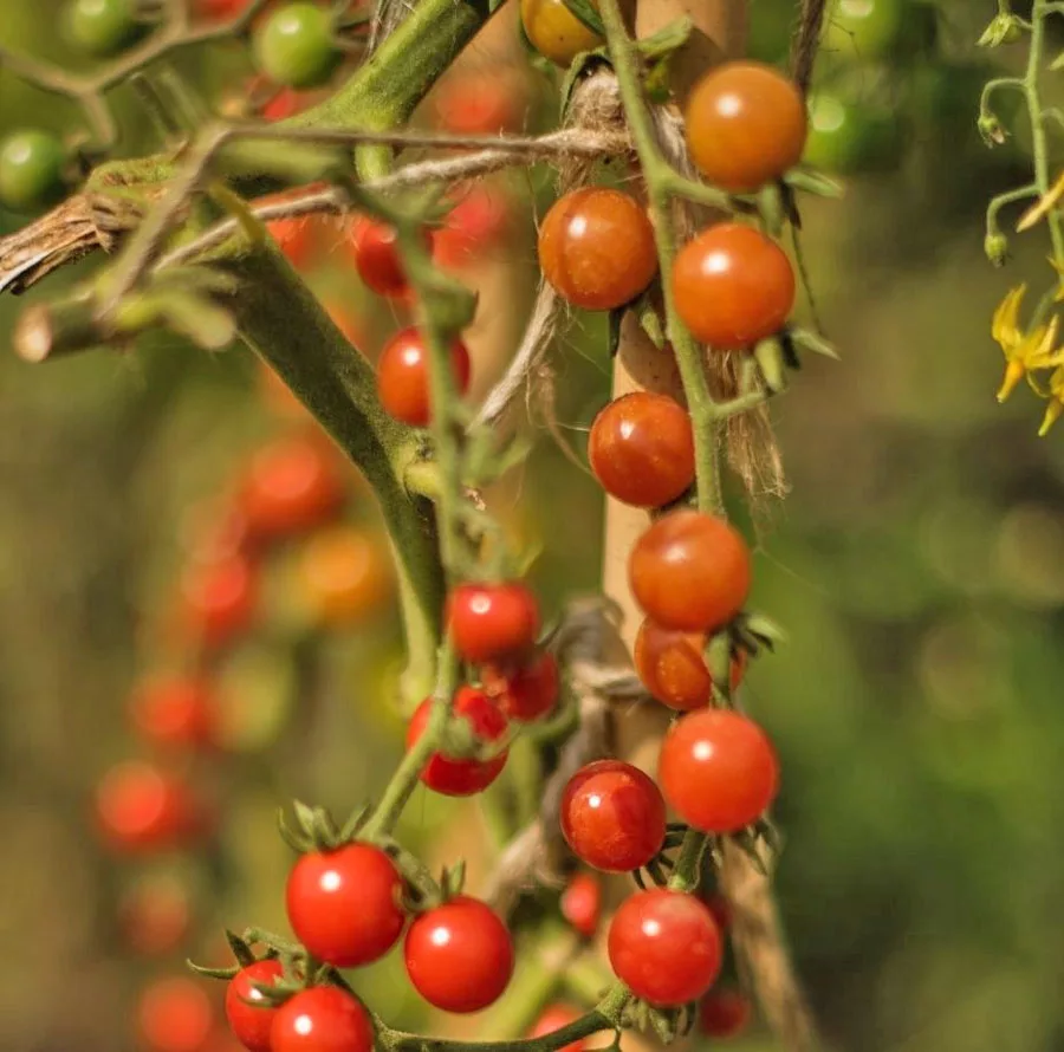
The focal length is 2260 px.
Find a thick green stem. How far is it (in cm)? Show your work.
Position in the image: (355, 432)
Opposite edges: (263, 251), (429, 690)
Span in the image = √((429 − 263)² + (690 − 251)²) = 469 px
True span ≈ 8.7 cm
Distance from the camera = focal length × true span / span in the image = 2260 × 8.7 / 469 = 41.9 cm
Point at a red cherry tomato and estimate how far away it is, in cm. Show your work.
Position in the image: (745, 125)
Opposite edges: (737, 193), (753, 63)
Span in the image = √((753 − 737)² + (193 − 63)²) = 131 px
True span ≈ 2.1 cm
Distance from the camera = focal length × true span / span in the image = 2260 × 2.1 / 131 = 36.2 cm
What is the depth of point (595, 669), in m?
0.47
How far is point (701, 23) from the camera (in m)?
0.41
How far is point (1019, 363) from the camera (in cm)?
42.1
